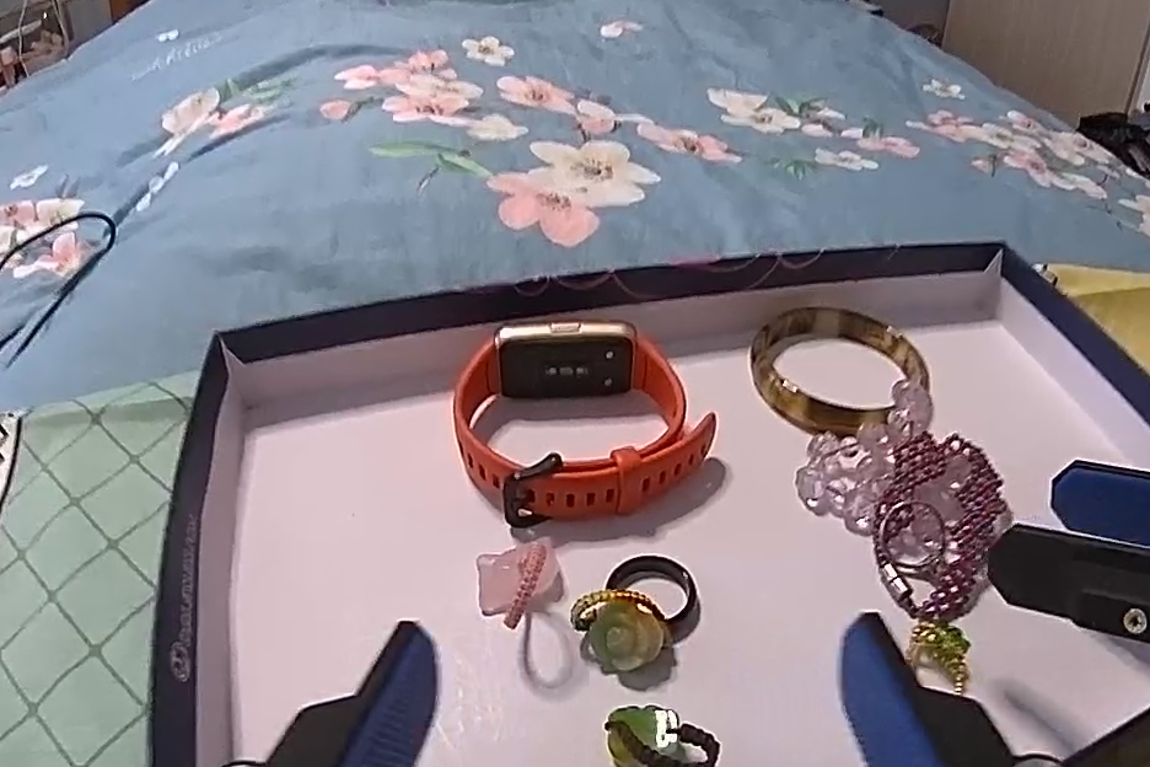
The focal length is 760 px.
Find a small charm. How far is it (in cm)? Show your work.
Pixel: (516, 578)
Edge pixels: (479, 597), (561, 573)
Size in pixels = √((561 - 479)² + (597 - 573)²) = 85 px
Real size ≈ 2.1 cm
Depth = focal length × real size / size in pixels = 760 × 2.1 / 85 = 18.8 cm
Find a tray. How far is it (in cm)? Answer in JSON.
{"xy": [324, 505], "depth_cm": 19.9}
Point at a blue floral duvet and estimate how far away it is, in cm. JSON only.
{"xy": [516, 84], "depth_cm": 68.6}
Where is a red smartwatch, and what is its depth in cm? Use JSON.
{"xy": [564, 357], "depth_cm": 22.6}
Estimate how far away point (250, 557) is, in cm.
18.5
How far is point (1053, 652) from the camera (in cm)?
17.6
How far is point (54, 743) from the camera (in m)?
0.135
